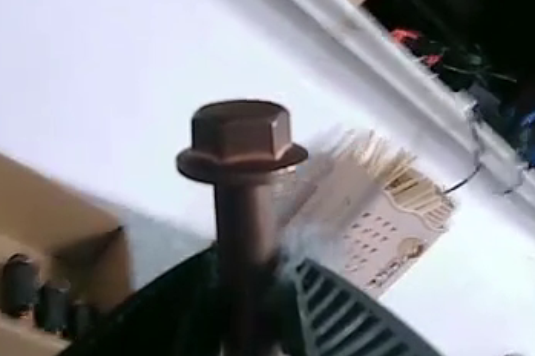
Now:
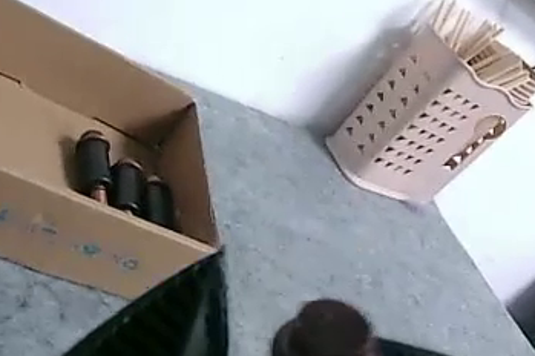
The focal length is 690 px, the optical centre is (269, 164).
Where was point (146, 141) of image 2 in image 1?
[75, 263]
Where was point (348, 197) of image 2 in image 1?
hidden
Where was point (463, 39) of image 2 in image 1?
[381, 166]
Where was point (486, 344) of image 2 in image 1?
out of view
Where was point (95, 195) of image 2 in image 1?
[22, 319]
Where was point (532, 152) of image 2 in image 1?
[451, 272]
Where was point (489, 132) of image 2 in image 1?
[413, 252]
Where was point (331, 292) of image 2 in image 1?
out of view
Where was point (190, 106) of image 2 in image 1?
[118, 230]
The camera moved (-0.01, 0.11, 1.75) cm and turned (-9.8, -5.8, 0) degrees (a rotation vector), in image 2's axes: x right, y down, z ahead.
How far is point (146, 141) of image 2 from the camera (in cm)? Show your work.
Same point in image 1: (75, 263)
Lens distortion: small
Corrected for the turn = (75, 263) rotated by (9.8, 5.8, 0) degrees = (150, 143)
Parallax in x = 150 − 146 = 4 px, too small to triangulate
Depth by eye ≈ 47.5 cm
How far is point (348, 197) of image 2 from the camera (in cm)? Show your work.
Same point in image 1: hidden, so can't triangulate
Depth by eye ≈ 64.5 cm
